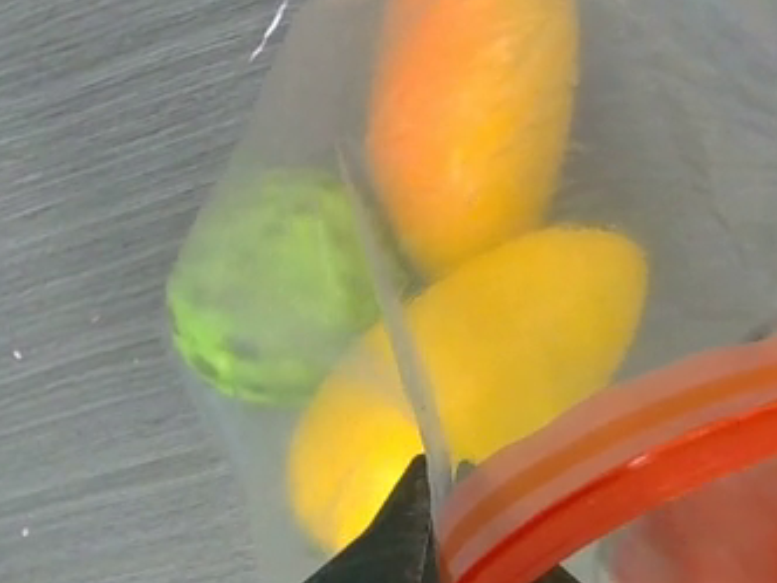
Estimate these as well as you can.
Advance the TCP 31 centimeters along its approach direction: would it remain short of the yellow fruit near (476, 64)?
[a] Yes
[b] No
b
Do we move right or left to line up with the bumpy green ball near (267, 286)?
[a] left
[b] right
a
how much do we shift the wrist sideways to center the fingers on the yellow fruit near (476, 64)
Right by 0.7 centimeters
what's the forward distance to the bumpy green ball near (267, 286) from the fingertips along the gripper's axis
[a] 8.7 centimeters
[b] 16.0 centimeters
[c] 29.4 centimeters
b
